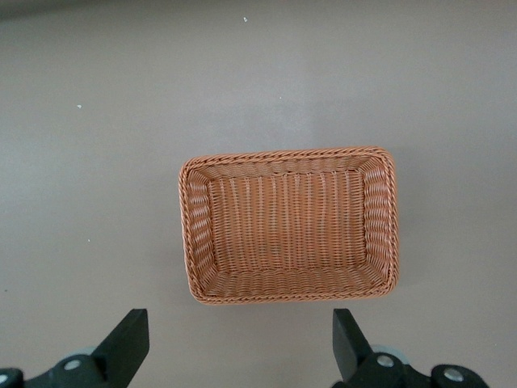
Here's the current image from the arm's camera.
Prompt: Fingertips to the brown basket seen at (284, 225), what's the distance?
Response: 0.395 metres.

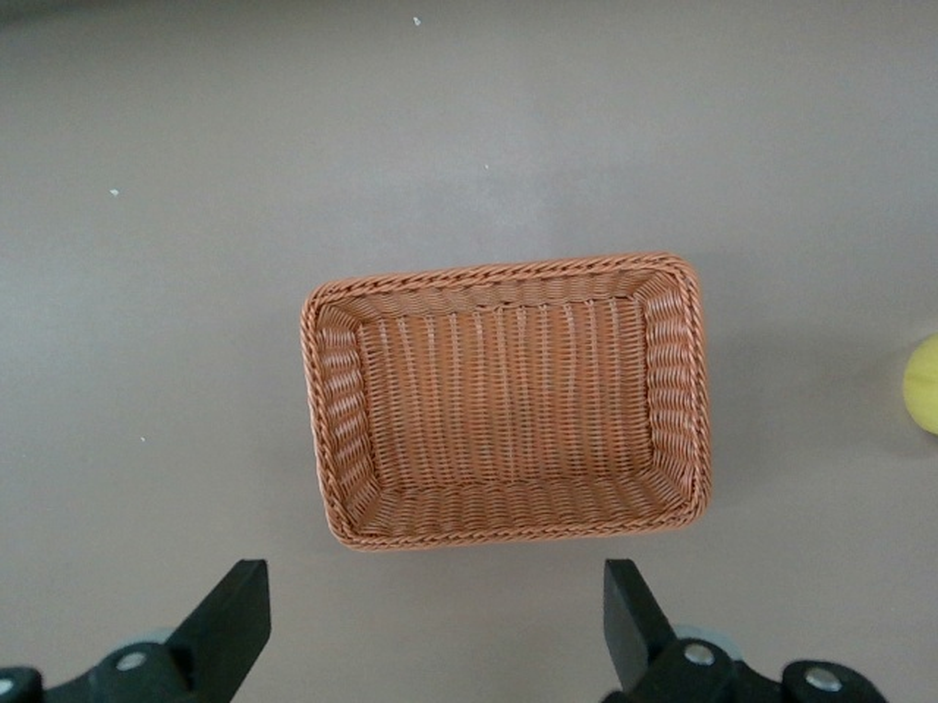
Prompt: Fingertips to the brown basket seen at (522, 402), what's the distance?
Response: 0.387 metres.

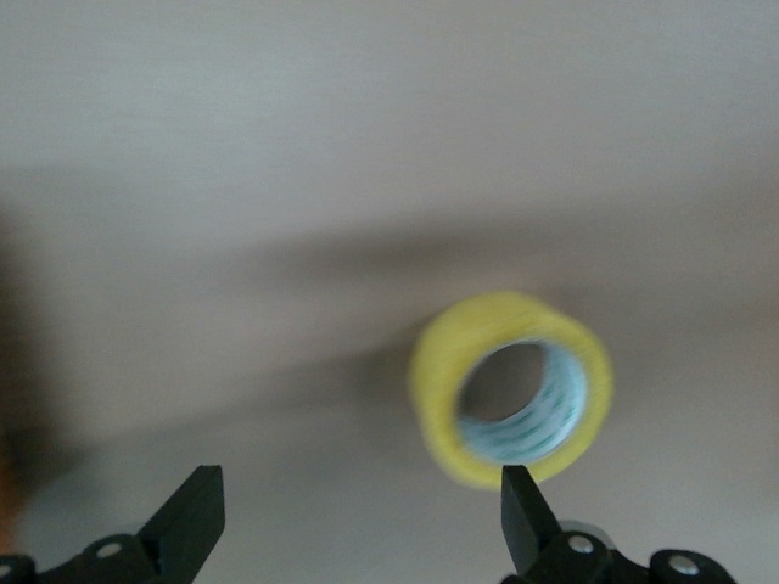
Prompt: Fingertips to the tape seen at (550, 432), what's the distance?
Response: 0.160 metres.

